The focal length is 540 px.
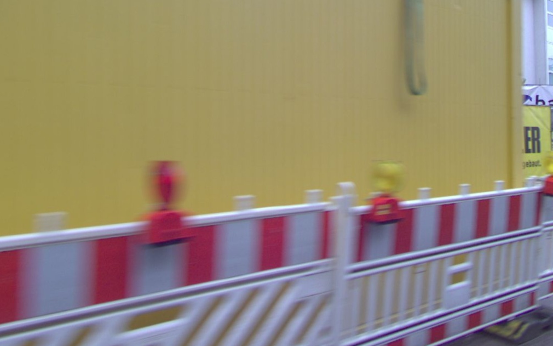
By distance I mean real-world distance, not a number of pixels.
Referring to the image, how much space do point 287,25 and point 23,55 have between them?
1.39m

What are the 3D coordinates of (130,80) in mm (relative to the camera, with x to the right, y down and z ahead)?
(-666, -405, 2484)

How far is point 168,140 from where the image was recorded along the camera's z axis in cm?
262

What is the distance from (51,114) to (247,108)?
979 mm

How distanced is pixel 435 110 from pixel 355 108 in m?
0.80

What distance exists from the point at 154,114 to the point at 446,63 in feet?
7.52

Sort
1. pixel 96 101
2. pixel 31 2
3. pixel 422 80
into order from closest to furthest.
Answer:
pixel 31 2 → pixel 96 101 → pixel 422 80

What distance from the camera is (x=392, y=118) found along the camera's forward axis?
11.7 ft

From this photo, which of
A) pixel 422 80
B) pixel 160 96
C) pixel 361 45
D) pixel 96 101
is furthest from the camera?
pixel 422 80

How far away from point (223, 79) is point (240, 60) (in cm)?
15

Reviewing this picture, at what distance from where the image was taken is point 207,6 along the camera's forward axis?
2.70 m

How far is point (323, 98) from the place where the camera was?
320cm

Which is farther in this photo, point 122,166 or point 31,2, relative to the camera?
point 122,166

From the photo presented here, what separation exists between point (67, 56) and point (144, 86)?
0.36 m

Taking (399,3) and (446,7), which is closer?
(399,3)

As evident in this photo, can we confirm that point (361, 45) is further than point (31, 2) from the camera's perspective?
Yes

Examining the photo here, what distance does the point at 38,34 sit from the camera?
2.25 meters

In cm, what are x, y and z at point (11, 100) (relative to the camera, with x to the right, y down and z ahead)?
(-105, -28, 220)

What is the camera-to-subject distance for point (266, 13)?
2.91 m

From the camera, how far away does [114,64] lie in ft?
8.06

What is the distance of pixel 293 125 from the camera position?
3051mm

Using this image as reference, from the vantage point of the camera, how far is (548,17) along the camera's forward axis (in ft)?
84.6

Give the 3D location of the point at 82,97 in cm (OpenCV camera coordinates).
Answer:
(-83, -32, 236)
